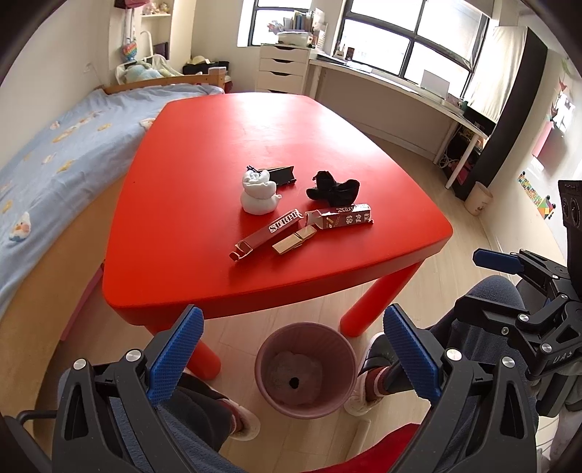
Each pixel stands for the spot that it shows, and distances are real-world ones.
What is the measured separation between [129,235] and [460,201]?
2.012 m

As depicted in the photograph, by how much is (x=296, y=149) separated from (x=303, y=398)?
1.936 ft

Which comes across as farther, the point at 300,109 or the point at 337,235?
the point at 300,109

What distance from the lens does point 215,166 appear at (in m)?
0.316

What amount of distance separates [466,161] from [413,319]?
1.491m

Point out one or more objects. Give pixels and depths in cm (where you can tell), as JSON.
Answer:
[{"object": "red table", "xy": [204, 164], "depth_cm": 31.6}, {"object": "white desk", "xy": [393, 84], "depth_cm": 107.9}, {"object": "blue cover", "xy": [47, 156]}, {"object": "small pale bin", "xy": [478, 198], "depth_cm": 125.0}, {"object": "long brown wrapper", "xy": [267, 233], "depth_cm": 22.5}, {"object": "black wad", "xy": [334, 187], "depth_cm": 26.9}]

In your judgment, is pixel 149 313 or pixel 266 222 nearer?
pixel 149 313

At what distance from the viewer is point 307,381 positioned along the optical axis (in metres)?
0.529

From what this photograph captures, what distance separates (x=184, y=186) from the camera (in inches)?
10.86

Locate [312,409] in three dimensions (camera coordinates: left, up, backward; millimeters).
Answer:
(-40, -353, -392)

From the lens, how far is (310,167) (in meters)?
0.350

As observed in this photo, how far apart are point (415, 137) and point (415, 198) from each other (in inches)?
76.07

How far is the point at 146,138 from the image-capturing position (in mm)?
364

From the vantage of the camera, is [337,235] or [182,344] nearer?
[182,344]

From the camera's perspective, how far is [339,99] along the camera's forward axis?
1695 millimetres

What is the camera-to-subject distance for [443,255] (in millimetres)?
979

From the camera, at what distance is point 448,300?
801 millimetres

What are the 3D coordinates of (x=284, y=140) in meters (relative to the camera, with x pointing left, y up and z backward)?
(0.019, 0.209, -0.405)
